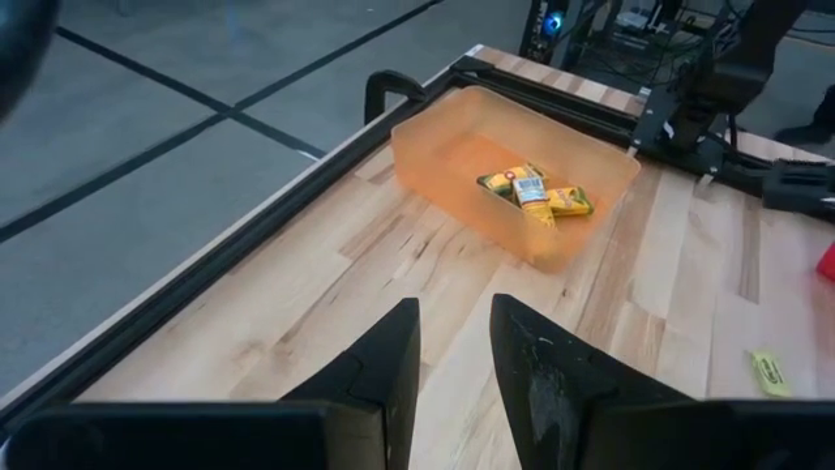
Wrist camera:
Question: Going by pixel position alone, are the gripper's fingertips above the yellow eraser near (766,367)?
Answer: yes

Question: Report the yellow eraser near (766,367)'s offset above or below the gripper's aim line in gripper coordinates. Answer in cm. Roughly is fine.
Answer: 20 down

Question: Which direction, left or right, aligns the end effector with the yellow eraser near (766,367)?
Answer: right

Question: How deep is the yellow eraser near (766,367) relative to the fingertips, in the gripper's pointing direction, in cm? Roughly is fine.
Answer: 24

